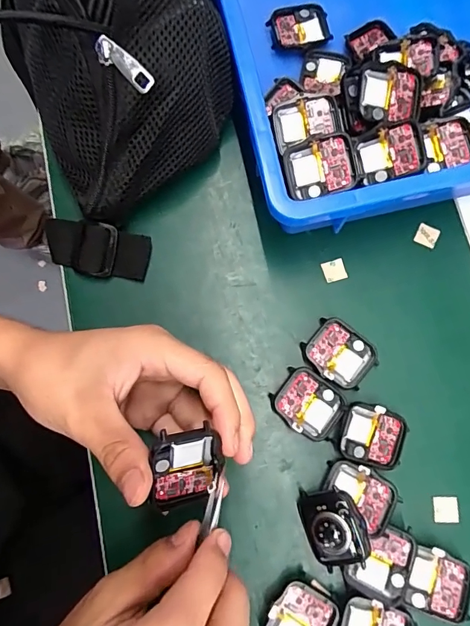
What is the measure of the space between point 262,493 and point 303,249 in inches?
6.85

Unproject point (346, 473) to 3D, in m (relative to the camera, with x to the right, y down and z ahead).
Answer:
(0.073, 0.105, 0.278)

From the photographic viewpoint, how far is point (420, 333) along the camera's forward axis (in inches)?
12.16

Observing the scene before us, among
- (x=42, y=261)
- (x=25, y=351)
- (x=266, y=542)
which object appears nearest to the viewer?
(x=25, y=351)

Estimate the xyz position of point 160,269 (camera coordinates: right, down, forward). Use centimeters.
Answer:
(-5.5, -3.2, 31.8)

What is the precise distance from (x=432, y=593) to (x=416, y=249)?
22.8cm

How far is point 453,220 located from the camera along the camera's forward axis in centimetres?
32.0

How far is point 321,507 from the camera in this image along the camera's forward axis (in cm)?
26.4

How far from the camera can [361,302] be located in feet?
1.024

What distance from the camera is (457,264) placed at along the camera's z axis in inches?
12.43

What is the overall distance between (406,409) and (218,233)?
0.185 m

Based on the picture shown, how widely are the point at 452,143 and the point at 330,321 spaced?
5.54 inches

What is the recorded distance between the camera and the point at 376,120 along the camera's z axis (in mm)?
279

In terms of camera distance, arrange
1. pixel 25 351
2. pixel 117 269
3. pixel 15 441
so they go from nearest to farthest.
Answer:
pixel 25 351 → pixel 117 269 → pixel 15 441

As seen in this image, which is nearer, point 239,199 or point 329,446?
point 329,446

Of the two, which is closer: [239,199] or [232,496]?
[232,496]

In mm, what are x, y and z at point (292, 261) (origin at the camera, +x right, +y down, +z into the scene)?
(43, -38, 317)

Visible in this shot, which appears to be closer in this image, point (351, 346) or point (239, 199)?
point (351, 346)

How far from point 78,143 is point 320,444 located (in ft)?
0.858

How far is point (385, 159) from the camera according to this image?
10.91 inches

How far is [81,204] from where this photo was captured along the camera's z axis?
11.67 inches

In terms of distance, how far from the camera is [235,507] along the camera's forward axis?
0.283 meters

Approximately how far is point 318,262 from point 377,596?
219 millimetres
